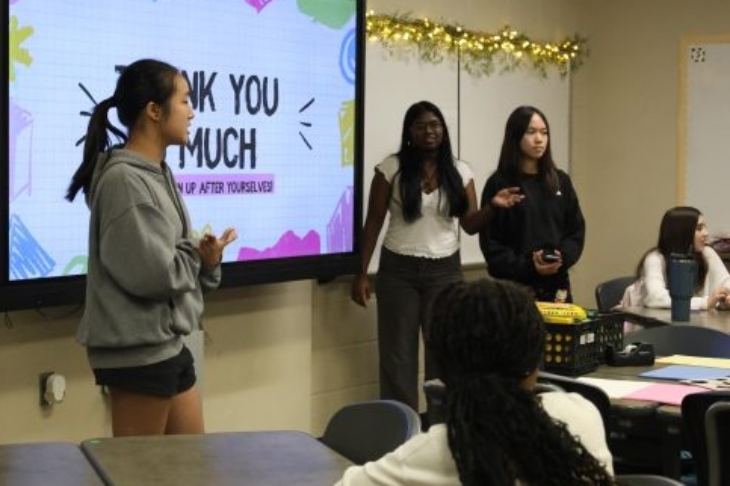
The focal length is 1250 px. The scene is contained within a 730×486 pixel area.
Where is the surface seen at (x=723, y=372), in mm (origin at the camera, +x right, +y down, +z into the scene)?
(1044, 377, 3660)

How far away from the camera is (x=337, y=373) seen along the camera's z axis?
5988mm

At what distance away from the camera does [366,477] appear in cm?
185

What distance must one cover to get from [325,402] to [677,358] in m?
2.32

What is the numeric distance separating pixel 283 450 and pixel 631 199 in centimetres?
547

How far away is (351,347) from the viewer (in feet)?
19.9

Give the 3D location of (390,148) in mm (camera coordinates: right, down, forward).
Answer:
(128, -470, 6205)

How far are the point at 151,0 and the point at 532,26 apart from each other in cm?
338

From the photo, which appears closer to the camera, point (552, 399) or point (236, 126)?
point (552, 399)

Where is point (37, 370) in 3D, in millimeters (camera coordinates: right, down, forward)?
(-1133, 441, 4308)

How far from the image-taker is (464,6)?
6766 mm

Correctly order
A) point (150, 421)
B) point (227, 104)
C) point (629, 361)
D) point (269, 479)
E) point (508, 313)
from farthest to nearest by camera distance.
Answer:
point (227, 104)
point (629, 361)
point (150, 421)
point (269, 479)
point (508, 313)

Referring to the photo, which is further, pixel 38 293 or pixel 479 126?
pixel 479 126

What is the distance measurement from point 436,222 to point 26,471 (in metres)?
3.38

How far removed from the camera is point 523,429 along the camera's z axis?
1.75 metres

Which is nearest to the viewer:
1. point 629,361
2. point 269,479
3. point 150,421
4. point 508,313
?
point 508,313

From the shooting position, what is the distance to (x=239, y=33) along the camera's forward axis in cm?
482

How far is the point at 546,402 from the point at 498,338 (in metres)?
0.18

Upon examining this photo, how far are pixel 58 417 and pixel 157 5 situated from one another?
1.51 m

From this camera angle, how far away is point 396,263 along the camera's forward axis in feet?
18.5

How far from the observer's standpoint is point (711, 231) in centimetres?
741

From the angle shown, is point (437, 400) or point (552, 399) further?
point (437, 400)

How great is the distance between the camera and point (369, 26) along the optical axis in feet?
19.9
